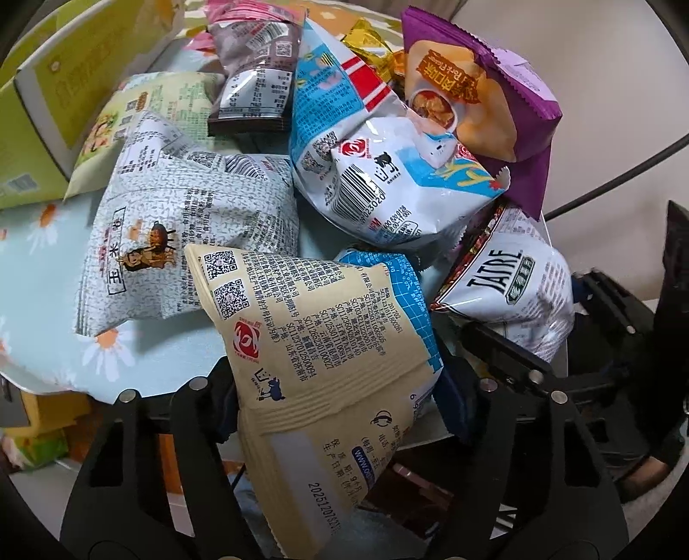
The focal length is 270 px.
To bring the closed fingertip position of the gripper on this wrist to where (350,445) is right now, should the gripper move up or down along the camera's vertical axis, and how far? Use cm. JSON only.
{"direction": "down", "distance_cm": 2.3}

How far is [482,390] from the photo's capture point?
0.070 metres

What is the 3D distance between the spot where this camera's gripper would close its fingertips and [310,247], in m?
0.047

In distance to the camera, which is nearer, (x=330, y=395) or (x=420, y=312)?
(x=330, y=395)

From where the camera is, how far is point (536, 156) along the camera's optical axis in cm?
11.6

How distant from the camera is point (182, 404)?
0.061 meters

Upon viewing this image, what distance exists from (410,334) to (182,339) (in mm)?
98

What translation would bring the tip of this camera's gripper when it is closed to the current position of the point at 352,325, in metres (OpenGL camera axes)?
(0.003, 0.015, 0.048)

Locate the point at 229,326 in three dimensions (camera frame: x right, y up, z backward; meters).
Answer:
(-0.034, -0.019, -0.073)

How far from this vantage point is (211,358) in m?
0.103

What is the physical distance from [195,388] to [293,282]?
4.8cm

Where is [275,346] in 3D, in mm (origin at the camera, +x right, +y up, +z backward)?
(-20, -24, -74)

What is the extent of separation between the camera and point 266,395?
0.069m

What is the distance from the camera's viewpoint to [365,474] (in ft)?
0.230

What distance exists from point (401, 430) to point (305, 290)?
0.198ft

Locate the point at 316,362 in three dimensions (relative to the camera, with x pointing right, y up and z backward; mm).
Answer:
(-8, -29, -76)

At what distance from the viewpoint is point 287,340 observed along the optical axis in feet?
0.248

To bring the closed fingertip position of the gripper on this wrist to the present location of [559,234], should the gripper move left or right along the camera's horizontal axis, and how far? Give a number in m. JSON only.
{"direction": "right", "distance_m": 0.563}

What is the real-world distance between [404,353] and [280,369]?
0.133 feet

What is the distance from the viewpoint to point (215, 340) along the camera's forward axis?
107mm

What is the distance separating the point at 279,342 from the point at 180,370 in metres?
0.064

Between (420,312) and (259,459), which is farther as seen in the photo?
(420,312)

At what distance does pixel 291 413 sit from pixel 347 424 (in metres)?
0.018

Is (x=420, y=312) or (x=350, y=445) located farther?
(x=420, y=312)

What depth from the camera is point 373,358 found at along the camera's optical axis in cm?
8.0
